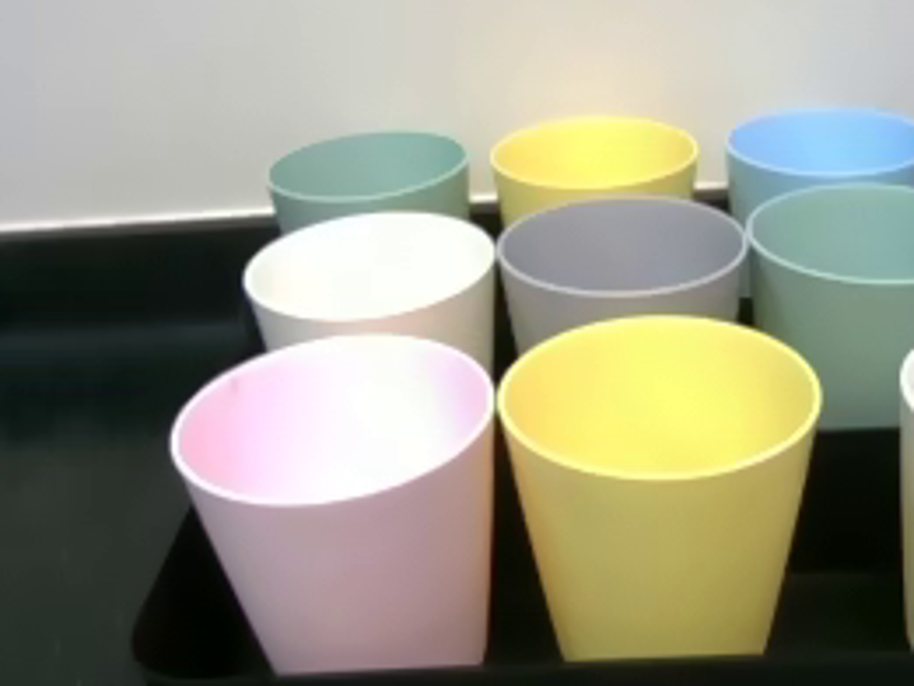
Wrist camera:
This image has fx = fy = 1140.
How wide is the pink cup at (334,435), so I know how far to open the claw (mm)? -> 69
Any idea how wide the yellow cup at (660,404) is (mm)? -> 66
